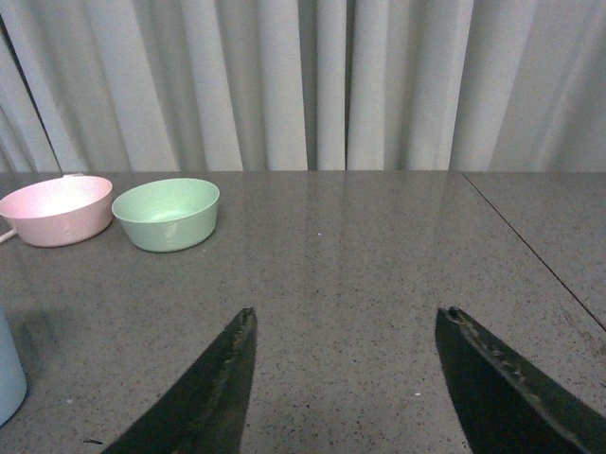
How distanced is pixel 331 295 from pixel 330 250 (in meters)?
0.08

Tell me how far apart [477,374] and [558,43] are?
0.65 m

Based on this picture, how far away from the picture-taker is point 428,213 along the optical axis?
49.2 centimetres

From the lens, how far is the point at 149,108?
1.904 ft

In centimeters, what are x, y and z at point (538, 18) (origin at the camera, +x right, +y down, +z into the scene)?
(32.8, -29.8, 52.1)

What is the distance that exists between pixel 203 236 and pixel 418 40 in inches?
16.54

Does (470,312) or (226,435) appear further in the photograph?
(470,312)

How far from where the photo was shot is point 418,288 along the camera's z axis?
1.174ft

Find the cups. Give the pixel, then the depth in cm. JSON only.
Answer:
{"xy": [8, 379], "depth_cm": 23.4}

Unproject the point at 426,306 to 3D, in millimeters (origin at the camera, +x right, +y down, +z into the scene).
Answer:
(109, 67, 334)

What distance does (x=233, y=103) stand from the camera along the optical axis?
1.942 feet

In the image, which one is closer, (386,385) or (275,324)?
(386,385)

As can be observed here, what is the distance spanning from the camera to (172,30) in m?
0.54

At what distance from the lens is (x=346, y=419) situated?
241 mm

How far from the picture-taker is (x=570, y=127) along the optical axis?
24.16 inches

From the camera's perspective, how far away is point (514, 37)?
20.56 inches

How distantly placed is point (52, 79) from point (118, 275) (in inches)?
15.15
